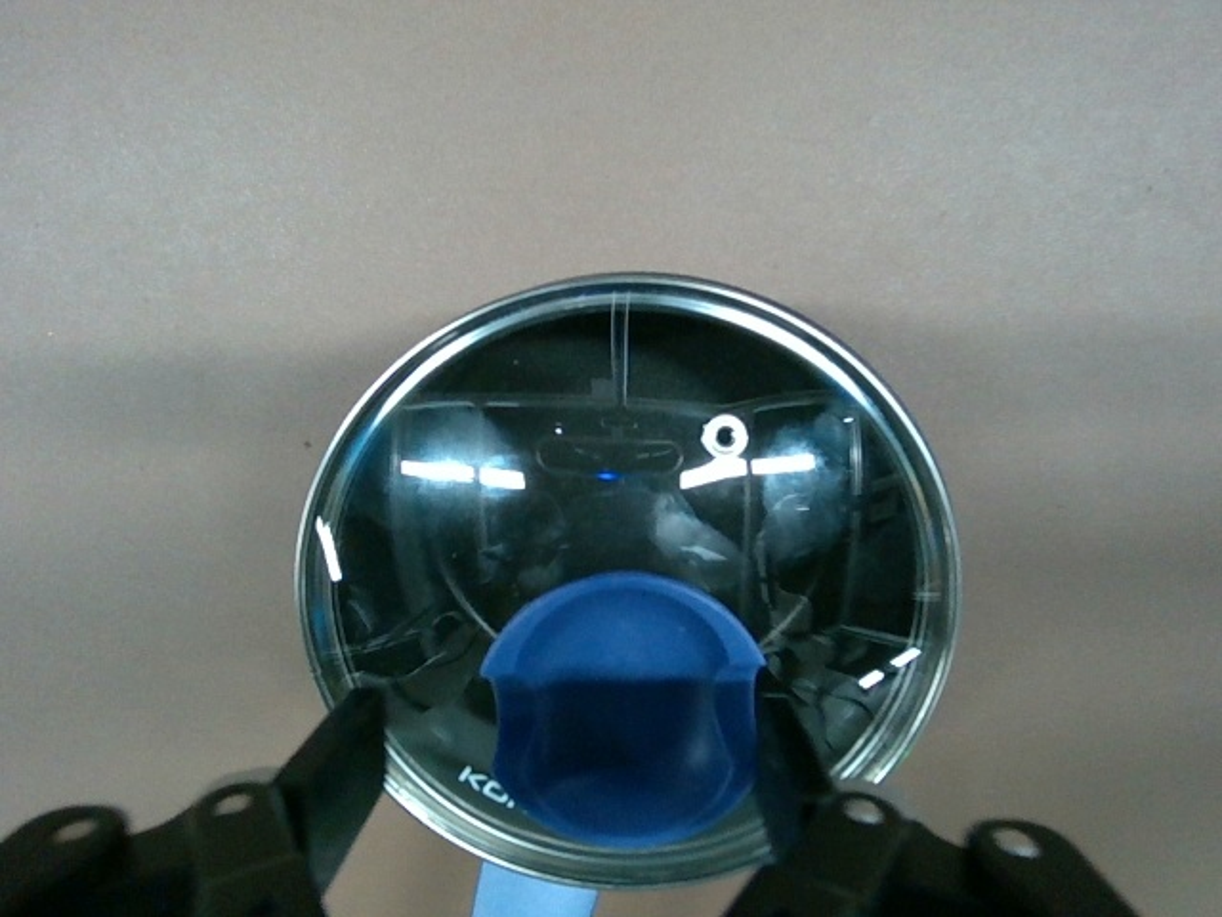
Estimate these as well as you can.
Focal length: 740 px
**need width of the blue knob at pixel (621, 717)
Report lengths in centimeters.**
~5.1cm

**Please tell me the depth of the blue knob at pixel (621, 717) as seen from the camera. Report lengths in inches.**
~5.8in

